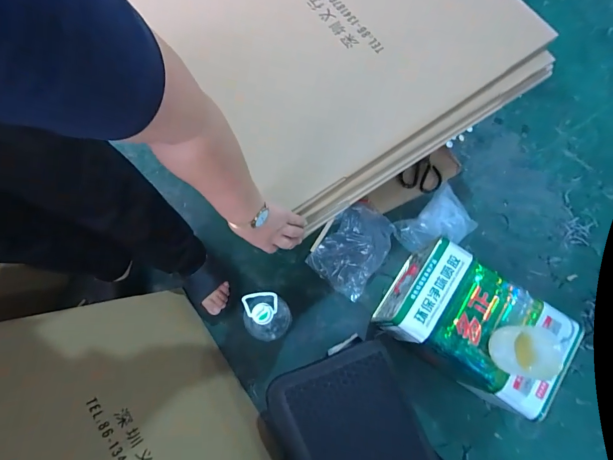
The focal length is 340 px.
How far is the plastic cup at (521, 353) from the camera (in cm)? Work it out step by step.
Endpoints: (489, 353), (562, 353)
Real size ≈ 13.9 cm
Apparent size = 562 - 489 = 73 px
Depth = focal length · real size / apparent size = 340 · 13.9 / 73 = 64.7 cm
